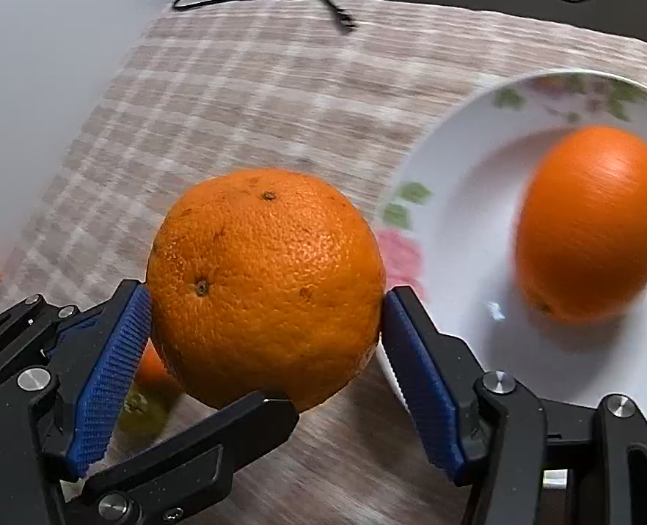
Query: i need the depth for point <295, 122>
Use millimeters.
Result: 277 mm
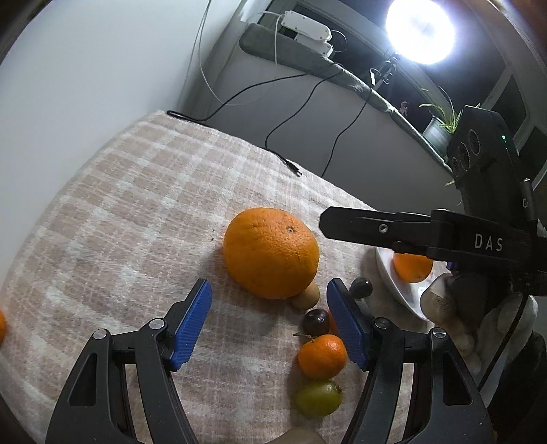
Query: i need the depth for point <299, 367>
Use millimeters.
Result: 135 mm
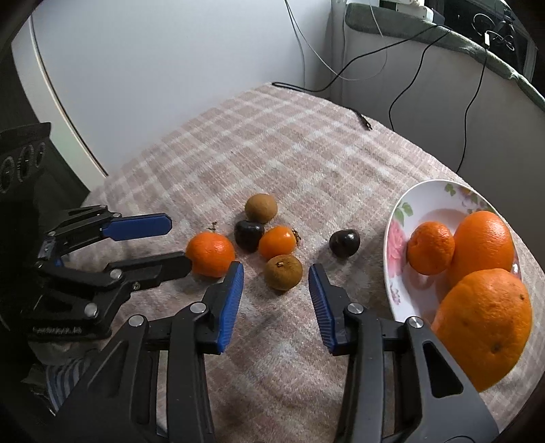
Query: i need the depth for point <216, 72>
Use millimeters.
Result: 305 mm
